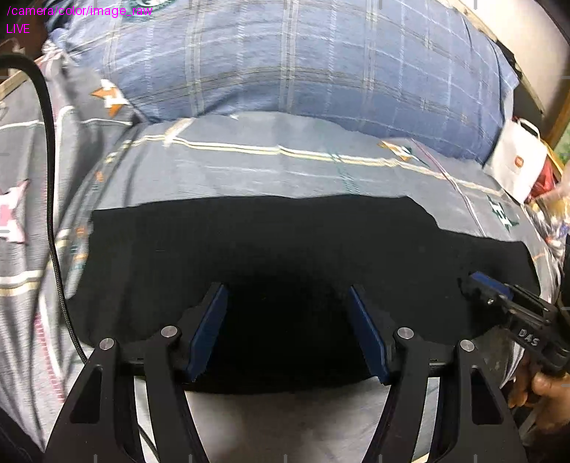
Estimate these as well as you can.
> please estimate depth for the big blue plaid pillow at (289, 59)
30 centimetres
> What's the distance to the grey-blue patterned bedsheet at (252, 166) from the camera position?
24 centimetres
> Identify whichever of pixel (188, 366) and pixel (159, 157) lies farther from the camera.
pixel (159, 157)
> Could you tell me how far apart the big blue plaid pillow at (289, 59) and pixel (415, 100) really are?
28 centimetres
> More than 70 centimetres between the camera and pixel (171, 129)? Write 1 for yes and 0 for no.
0
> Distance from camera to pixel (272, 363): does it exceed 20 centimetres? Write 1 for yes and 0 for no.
0
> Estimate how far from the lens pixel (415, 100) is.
37 centimetres
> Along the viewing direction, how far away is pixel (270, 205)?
19 centimetres
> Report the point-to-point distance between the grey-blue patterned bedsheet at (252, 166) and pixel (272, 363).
20 centimetres
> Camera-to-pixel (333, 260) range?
16 centimetres
